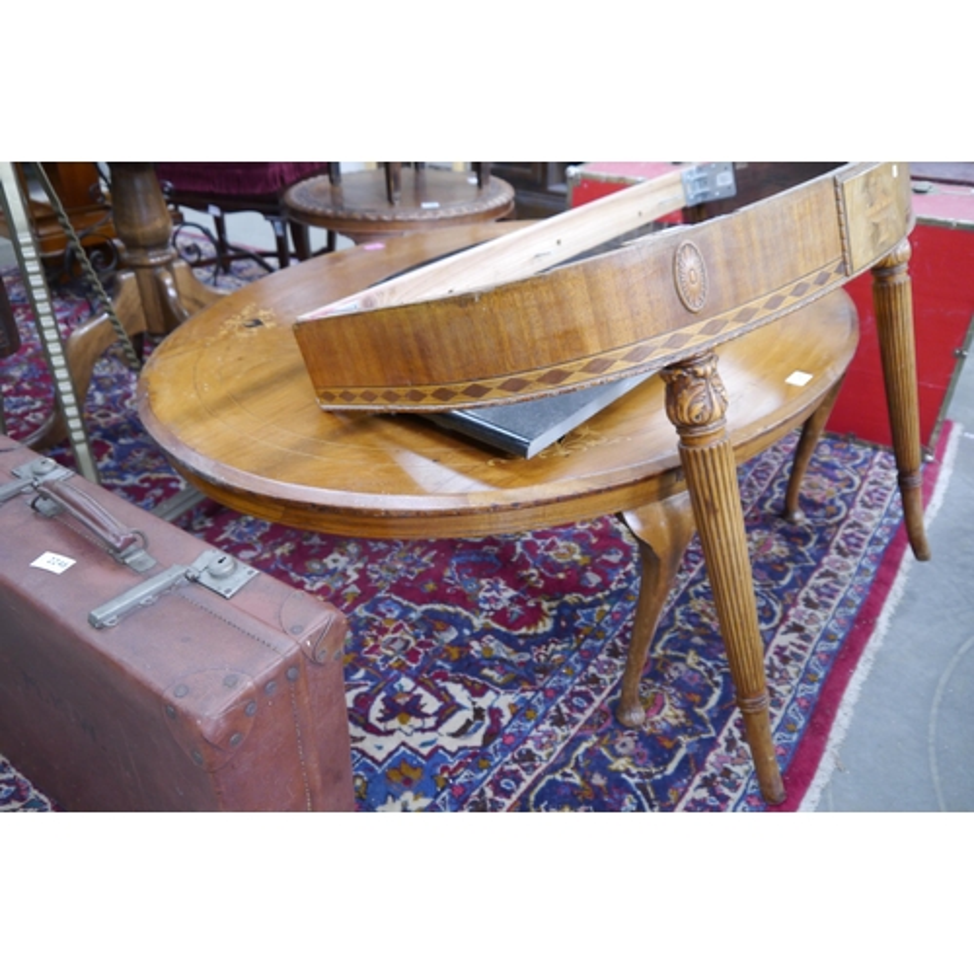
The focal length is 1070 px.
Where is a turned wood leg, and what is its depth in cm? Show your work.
Pixel: (725, 548)
Endpoints: (686, 361), (772, 801)
Apparent size = sqrt((772 - 686)**2 + (801 - 361)**2) = 448 px
True size ~ 54.0 cm
Distance = focal length * true size / apparent size = 1070 * 54.0 / 448 = 129.0 cm
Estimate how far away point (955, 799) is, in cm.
156.8
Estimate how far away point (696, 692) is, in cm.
173.9
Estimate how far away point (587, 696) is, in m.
1.740
